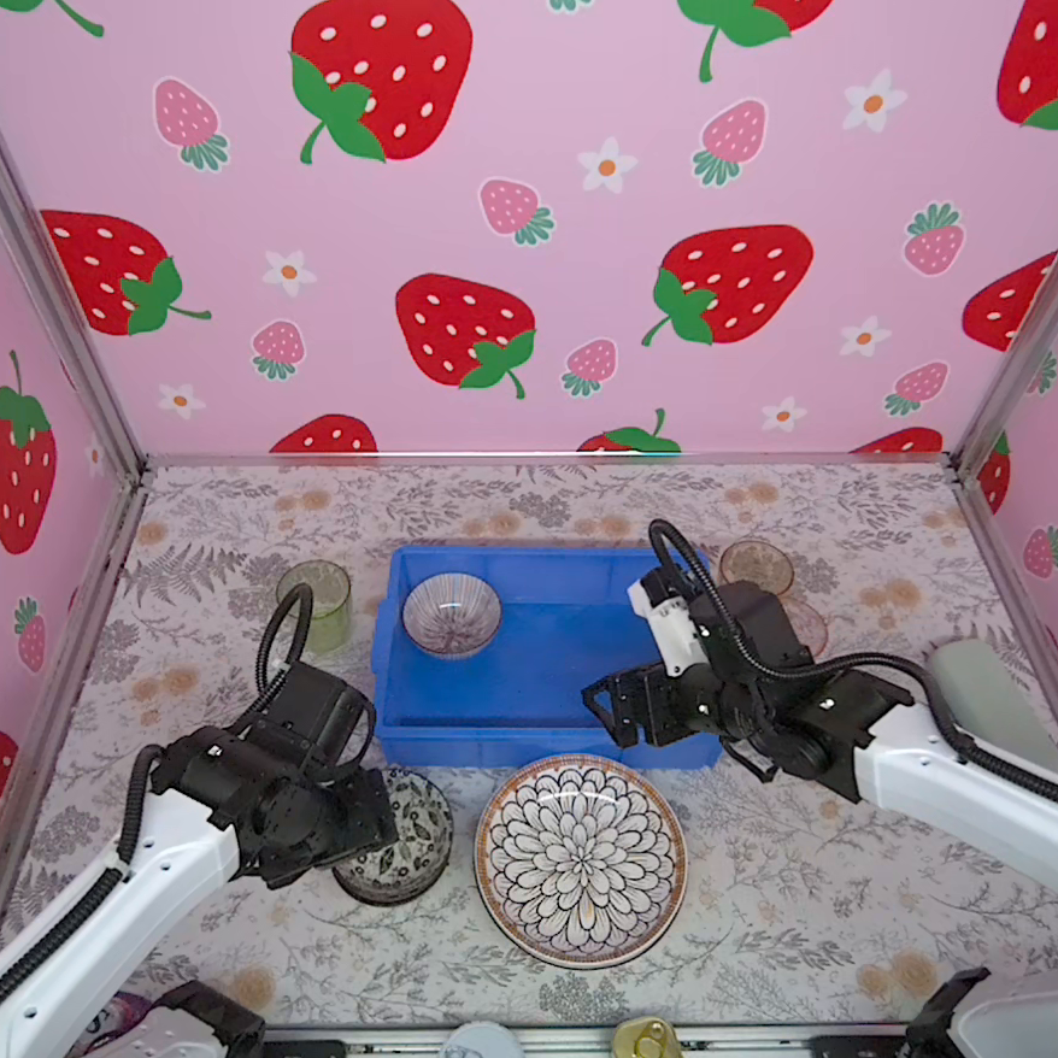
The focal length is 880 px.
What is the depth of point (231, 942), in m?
0.835
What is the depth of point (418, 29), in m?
0.852
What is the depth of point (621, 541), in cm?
116.3
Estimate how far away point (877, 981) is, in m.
0.815
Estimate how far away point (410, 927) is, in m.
0.847
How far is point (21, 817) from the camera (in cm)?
95.4
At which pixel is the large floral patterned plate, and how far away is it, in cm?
(581, 862), 86.6 cm
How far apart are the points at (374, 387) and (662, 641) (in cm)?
60.6
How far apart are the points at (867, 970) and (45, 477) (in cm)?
104.5
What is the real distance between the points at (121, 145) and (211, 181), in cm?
9.7
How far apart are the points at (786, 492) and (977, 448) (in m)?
0.289
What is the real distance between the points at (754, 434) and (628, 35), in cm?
56.7
